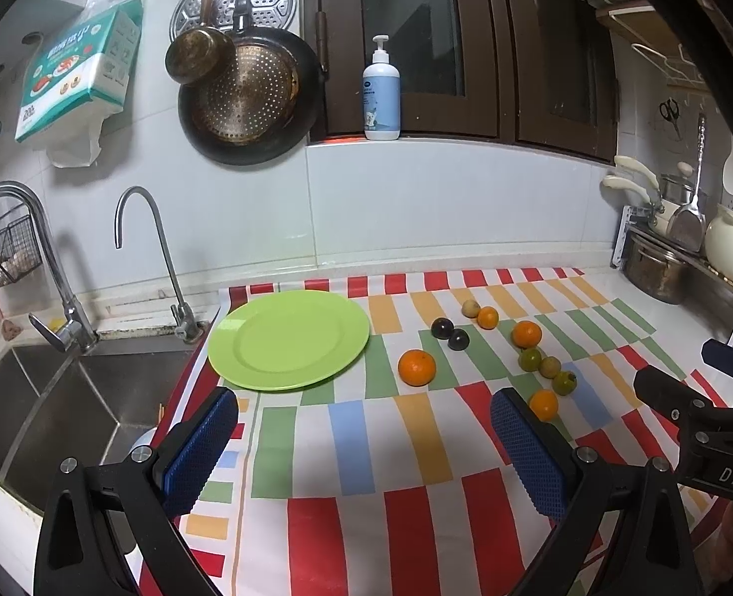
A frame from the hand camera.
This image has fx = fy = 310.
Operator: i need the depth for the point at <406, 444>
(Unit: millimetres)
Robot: 257
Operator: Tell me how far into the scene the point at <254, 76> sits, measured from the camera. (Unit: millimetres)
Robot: 317
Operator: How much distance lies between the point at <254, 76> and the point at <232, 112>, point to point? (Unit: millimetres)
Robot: 61
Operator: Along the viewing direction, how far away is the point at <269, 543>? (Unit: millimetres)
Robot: 170
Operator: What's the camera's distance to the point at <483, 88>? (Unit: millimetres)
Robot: 455
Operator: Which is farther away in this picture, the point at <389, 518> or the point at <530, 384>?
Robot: point at <530, 384>
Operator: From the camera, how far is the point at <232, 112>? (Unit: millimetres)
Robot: 340
